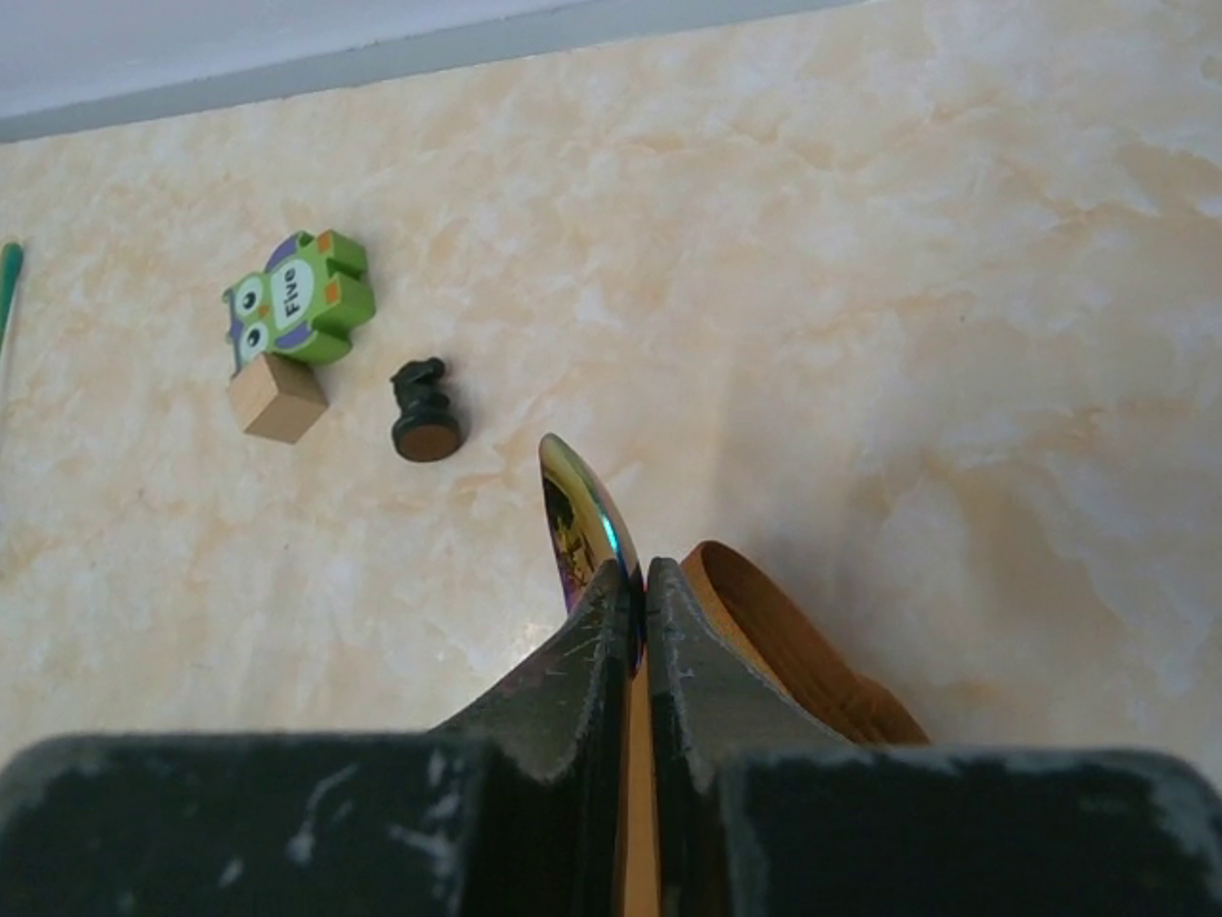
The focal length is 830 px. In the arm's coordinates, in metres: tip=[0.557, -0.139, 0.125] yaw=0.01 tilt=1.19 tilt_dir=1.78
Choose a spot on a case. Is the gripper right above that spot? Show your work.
Case: pixel (772, 633)
Where the gripper would land: (792, 616)
Error right in the image ≈ -0.003 m
Error up in the image ≈ -0.005 m
Image right, in the arm's axes = (cos(yaw), sin(yaw)) = (cos(0.01), sin(0.01)) = (1.000, 0.010)
Image up, in the arm's axes = (-sin(yaw), cos(yaw)) = (-0.010, 1.000)
Move = error right × image right + error up × image up = -0.003 × (1.000, 0.010) + (-0.005) × (-0.010, 1.000) = (-0.003, -0.005) m
Goal = tip + move = (0.557, -0.139) + (-0.003, -0.005) = (0.554, -0.144) m
Distance to move = √((-0.003)² + (-0.005)²) = 0.006 m
Lined up (within 0.02 m)? 0.006 < 0.02, so yes
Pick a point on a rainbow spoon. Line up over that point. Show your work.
Rainbow spoon: pixel (577, 512)
Where the gripper would land: (792, 616)
Error right in the image ≈ -0.010 m
Error up in the image ≈ 0.012 m
Image right, in the arm's axes = (cos(yaw), sin(yaw)) = (cos(0.01), sin(0.01)) = (1.000, 0.010)
Image up, in the arm's axes = (-sin(yaw), cos(yaw)) = (-0.010, 1.000)
Move = error right × image right + error up × image up = -0.010 × (1.000, 0.010) + 0.012 × (-0.010, 1.000) = (-0.010, 0.012) m
Goal = tip + move = (0.557, -0.139) + (-0.010, 0.012) = (0.547, -0.127) m
Distance to move = √((-0.010)² + 0.012²) = 0.016 m
Lined up before the move (within 0.02 m)? 0.016 < 0.02, so yes
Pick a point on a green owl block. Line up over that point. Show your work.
Green owl block: pixel (298, 298)
Where the gripper would land: (792, 616)
Error right in the image ≈ -0.204 m
Error up in the image ≈ 0.138 m
Image right, in the arm's axes = (cos(yaw), sin(yaw)) = (cos(0.01), sin(0.01)) = (1.000, 0.010)
Image up, in the arm's axes = (-sin(yaw), cos(yaw)) = (-0.010, 1.000)
Move = error right × image right + error up × image up = -0.204 × (1.000, 0.010) + 0.138 × (-0.010, 1.000) = (-0.205, 0.136) m
Goal = tip + move = (0.557, -0.139) + (-0.205, 0.136) = (0.352, -0.003) m
Distance to move = √((-0.205)² + 0.136²) = 0.246 m
Lined up before the move (within 0.02 m)? 0.246 ≥ 0.02, so no
